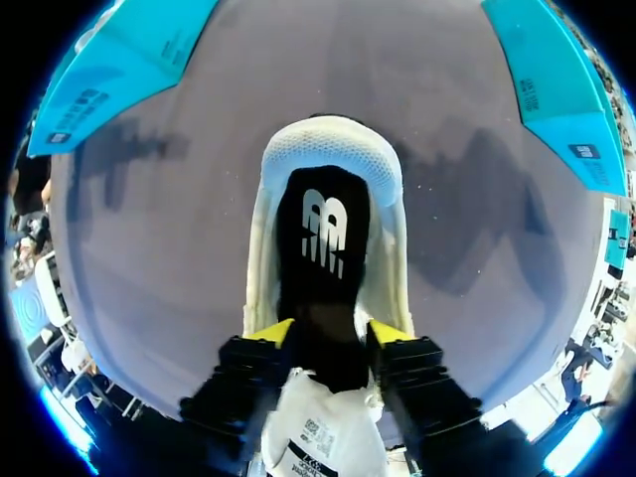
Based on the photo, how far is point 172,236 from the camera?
0.166 metres

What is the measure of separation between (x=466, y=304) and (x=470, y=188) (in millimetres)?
132

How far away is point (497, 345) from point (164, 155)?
512 mm

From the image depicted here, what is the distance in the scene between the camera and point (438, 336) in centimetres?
21.0

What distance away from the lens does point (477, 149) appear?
0.160 m

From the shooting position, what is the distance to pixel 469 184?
0.552 feet

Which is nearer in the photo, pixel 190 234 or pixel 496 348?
pixel 190 234

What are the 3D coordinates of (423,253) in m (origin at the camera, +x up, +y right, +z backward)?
(-0.009, 0.086, -0.183)

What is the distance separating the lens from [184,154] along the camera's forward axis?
0.148 m

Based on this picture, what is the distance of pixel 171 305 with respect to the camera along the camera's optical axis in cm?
18.5

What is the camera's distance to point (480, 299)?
0.202 m

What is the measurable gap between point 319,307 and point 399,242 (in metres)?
0.083

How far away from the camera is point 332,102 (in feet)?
0.481

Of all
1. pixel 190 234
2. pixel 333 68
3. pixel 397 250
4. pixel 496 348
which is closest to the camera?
pixel 397 250

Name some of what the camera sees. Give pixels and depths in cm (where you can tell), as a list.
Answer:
- shoe (333, 149): 5.1 cm
- white tongue (318, 437)
- black insole (323, 234): 13.5 cm

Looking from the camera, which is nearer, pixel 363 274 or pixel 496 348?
pixel 363 274

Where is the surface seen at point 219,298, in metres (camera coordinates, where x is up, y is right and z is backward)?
(-0.055, -0.114, -0.184)

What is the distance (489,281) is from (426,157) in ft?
0.540
